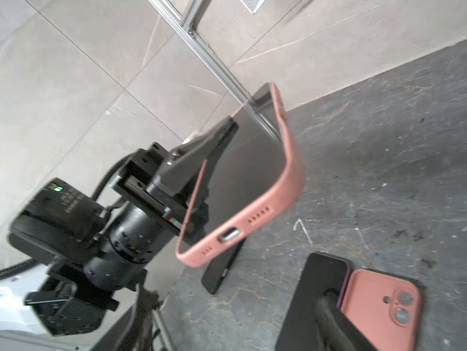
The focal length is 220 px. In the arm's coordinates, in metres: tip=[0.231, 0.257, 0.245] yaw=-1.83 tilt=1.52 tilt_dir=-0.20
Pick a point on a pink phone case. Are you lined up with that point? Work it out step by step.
Pink phone case: at (290, 171)
Going straight down, the gripper lands: below the picture
Offset right in the picture: about 0.052 m
Offset up in the picture: about 0.016 m
Picture right, in the arm's axes = (cos(yaw), sin(yaw)) = (cos(-1.83), sin(-1.83)) = (-0.256, -0.967)
Picture up, in the arm's axes = (-sin(yaw), cos(yaw)) = (0.967, -0.256)
Move = offset right * picture right + offset up * picture up = 0.052 * (-0.256, -0.967) + 0.016 * (0.967, -0.256) = (0.002, -0.054) m
Target = tip + move = (0.231, 0.257) + (0.002, -0.054) = (0.233, 0.203) m
Length of the move = sqrt(0.002^2 + (-0.054)^2) = 0.054 m
Lined up (within 0.02 m)? 0.054 >= 0.02, so no
